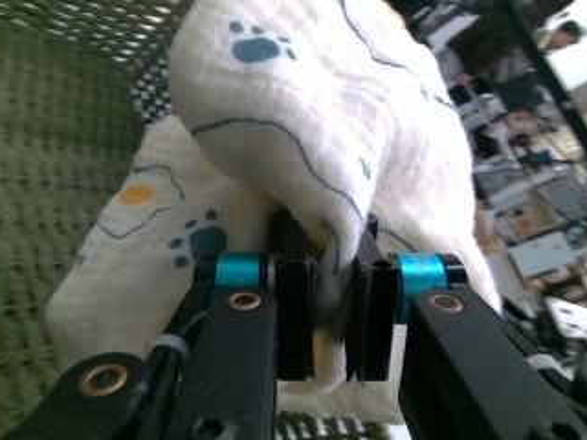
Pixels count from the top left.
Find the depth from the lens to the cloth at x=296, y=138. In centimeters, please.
8.6 cm

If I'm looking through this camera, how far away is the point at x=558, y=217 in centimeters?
412.5 cm

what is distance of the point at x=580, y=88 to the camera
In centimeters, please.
453.7 cm

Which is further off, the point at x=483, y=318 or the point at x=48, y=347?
the point at x=48, y=347

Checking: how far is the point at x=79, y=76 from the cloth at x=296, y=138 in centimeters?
25.8 cm

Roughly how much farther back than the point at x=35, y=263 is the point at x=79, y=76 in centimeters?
7.3 cm

